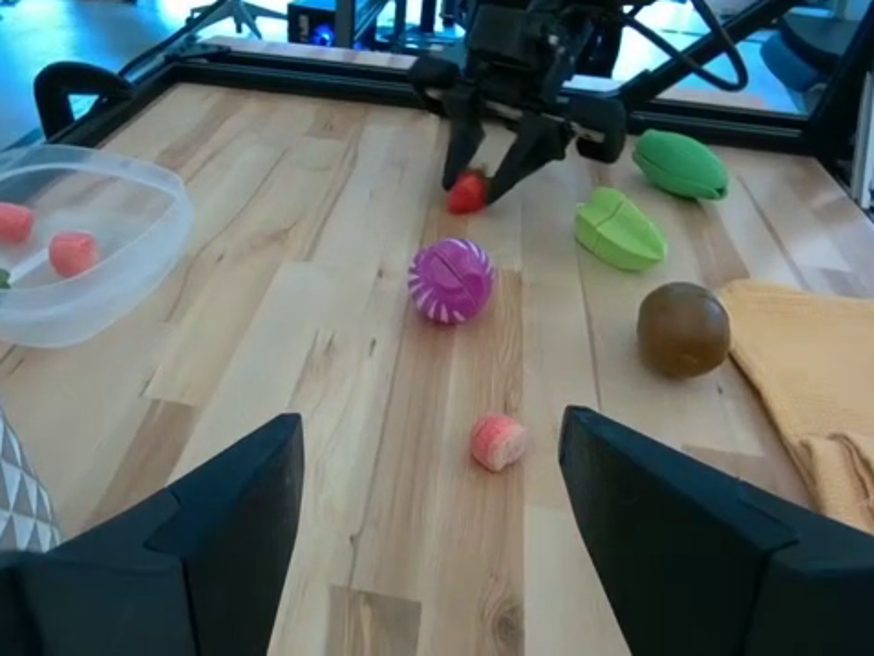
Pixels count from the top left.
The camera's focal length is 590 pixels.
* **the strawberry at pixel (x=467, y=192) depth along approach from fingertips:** 40.5 centimeters
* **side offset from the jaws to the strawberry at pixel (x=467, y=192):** 6.5 centimeters right
